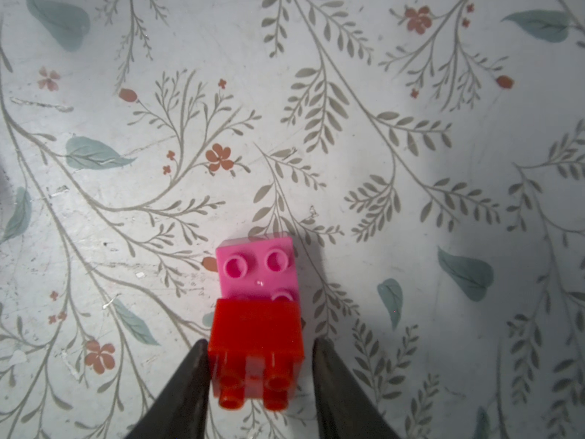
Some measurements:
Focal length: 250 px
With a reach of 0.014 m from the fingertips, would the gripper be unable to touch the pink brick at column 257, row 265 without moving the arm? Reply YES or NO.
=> YES
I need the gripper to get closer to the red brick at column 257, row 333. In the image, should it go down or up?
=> Up
